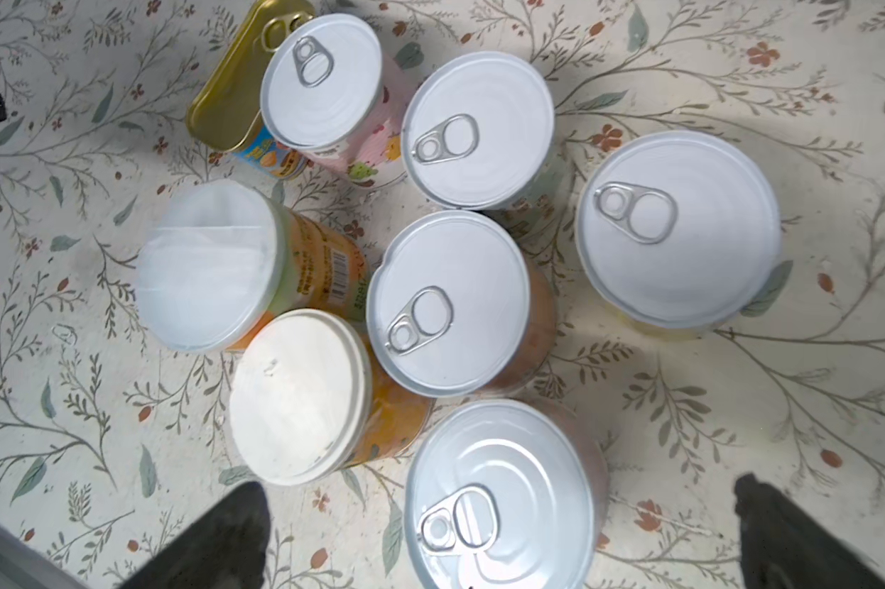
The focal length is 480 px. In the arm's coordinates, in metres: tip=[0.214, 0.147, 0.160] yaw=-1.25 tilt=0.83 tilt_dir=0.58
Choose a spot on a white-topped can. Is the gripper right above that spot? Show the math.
White-topped can: at (505, 501)
Spot straight below the gripper: (568, 461)
Gap right in the picture ≈ -0.024 m
Gap up in the picture ≈ -0.013 m
Picture right, in the arm's axes = (cos(yaw), sin(yaw)) = (cos(-1.25), sin(-1.25)) = (0.315, -0.949)
Picture up, in the arm's axes = (-sin(yaw), cos(yaw)) = (0.949, 0.315)
Move = gap right × picture right + gap up × picture up = -0.024 × (0.315, -0.949) + (-0.013) × (0.949, 0.315) = (-0.020, 0.019) m
New position = tip + move = (0.214, 0.147) + (-0.020, 0.019) = (0.194, 0.166) m
Length of the move = √((-0.020)² + 0.019²) = 0.028 m
Lined up (within 0.02 m)? 0.028 ≥ 0.02, so no
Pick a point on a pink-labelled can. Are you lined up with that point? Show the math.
Pink-labelled can: at (334, 90)
Spot straight below the gripper: (568, 461)
Gap right in the picture ≈ -0.114 m
Gap up in the picture ≈ 0.167 m
Picture right, in the arm's axes = (cos(yaw), sin(yaw)) = (cos(-1.25), sin(-1.25)) = (0.315, -0.949)
Picture up, in the arm's axes = (-sin(yaw), cos(yaw)) = (0.949, 0.315)
Move = gap right × picture right + gap up × picture up = -0.114 × (0.315, -0.949) + 0.167 × (0.949, 0.315) = (0.123, 0.161) m
New position = tip + move = (0.214, 0.147) + (0.123, 0.161) = (0.337, 0.308) m
Length of the move = √(0.123² + 0.161²) = 0.203 m
Lined up (within 0.02 m)? 0.203 ≥ 0.02, so no
